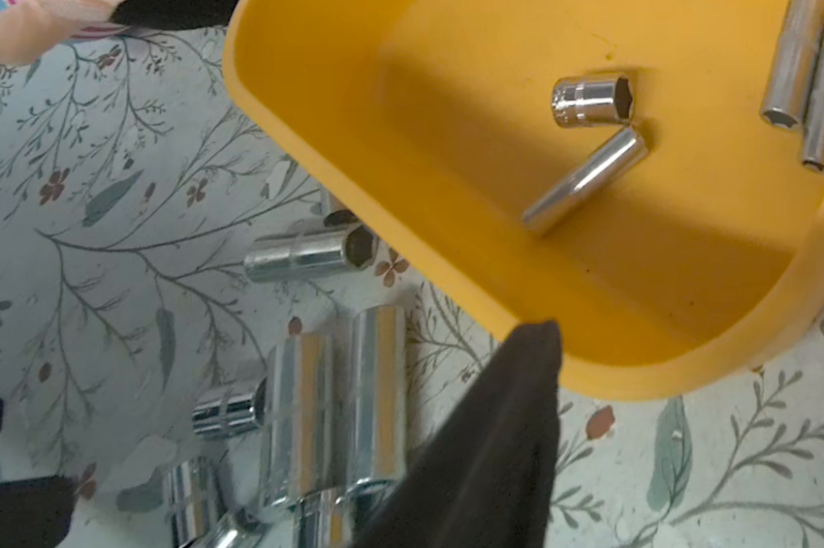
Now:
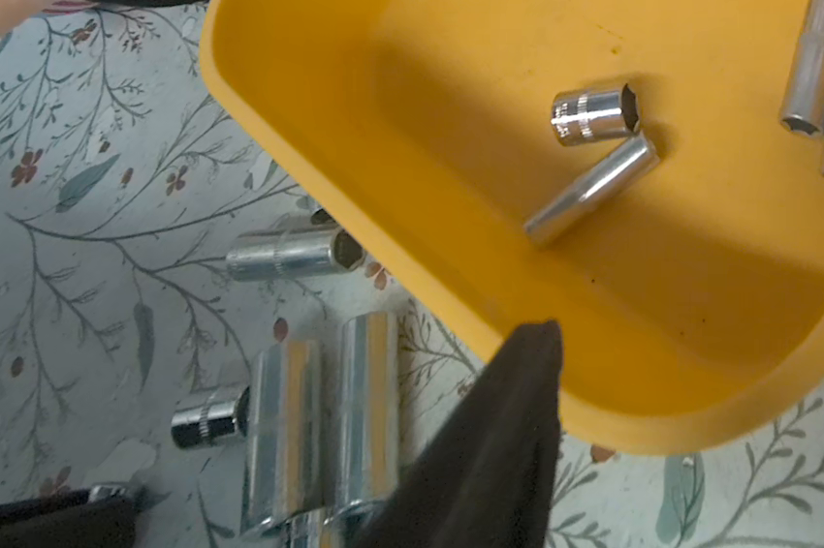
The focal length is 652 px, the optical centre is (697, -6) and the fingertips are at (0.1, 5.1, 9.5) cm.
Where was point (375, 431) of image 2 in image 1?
[383, 417]
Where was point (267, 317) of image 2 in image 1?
[282, 316]
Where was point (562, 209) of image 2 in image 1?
[557, 200]
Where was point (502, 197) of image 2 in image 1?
[502, 197]
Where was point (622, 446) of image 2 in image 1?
[610, 396]
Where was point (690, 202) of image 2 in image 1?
[676, 193]
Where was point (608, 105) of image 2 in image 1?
[602, 94]
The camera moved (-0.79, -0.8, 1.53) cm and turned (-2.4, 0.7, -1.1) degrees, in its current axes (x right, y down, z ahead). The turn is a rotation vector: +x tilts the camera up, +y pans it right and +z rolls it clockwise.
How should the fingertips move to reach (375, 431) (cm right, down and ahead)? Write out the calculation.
Match in image 1: (383, 417)
Lens distortion: small
Corrected for the turn = (383, 417) rotated by (2.4, -0.7, 1.1) degrees = (374, 376)
Parallax in y = 376 − 431 = -55 px
Pixels from centre = 376 − (-6) = 382 px
Depth = (focal length × move down − pixels from centre × move ahead) / parallax = (652 × (-0.8) − 382 × 1.53) / (-55) = (-521.6 − 584.46) / (-55) = -1106.06 / (-55) = 20.1 cm
Right of the camera ≈ -10.0 cm
Down from the camera ≈ 12.6 cm
Offset = (right, down, depth) − fingertips = (-10.0, 12.6, 20.1) − (0.1, 5.1, 9.5) = (-10.1, 7.5, 10.6) cm
Is that point where the fingertips would close? no
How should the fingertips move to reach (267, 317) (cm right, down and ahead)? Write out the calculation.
Match in image 1: (282, 316)
Lens distortion: small
Corrected for the turn = (282, 316) rotated by (2.4, -0.7, 1.1) degrees = (273, 277)
Parallax in y = 277 − 317 = -40 px
Pixels from centre = 277 − (-6) = 283 px
Depth = (focal length × move down − pixels from centre × move ahead) / parallax = (652 × (-0.8) − 283 × 1.53) / (-40) = (-521.6 − 432.99) / (-40) = -954.59 / (-40) = 23.9 cm
Right of the camera ≈ -15.8 cm
Down from the camera ≈ 11.1 cm
Offset = (right, down, depth) − fingertips = (-15.8, 11.1, 23.9) − (0.1, 5.1, 9.5) = (-15.9, 6.0, 14.4) cm
Is that point where the fingertips would close? no
